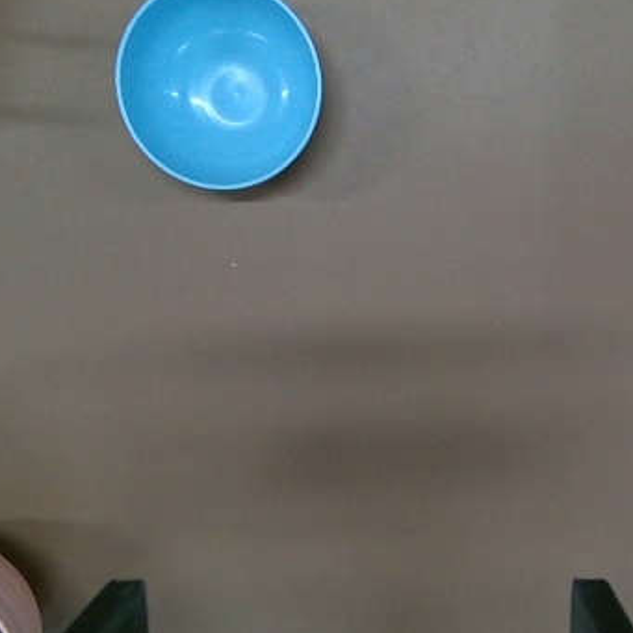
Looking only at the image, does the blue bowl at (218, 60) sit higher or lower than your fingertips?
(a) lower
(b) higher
(b)

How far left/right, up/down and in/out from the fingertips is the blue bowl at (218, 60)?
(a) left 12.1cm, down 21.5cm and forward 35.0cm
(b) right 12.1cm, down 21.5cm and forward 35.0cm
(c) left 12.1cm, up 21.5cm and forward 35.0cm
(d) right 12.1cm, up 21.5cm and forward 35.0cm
(c)

